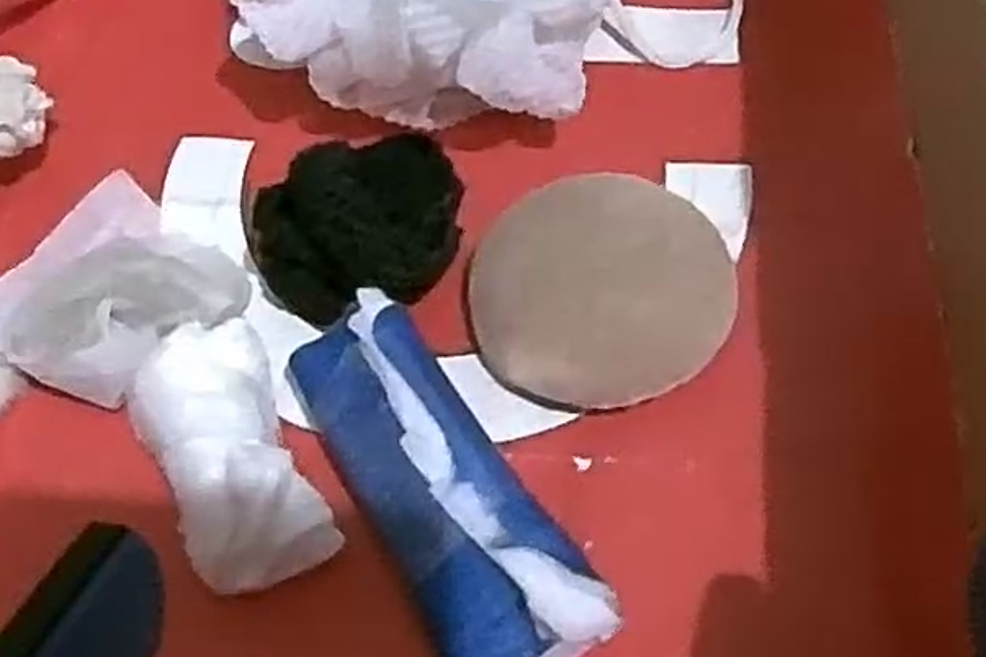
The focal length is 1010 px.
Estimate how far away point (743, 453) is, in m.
0.18
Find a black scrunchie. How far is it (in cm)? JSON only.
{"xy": [355, 214], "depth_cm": 18.5}
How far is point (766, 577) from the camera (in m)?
0.17
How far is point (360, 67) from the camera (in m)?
0.21
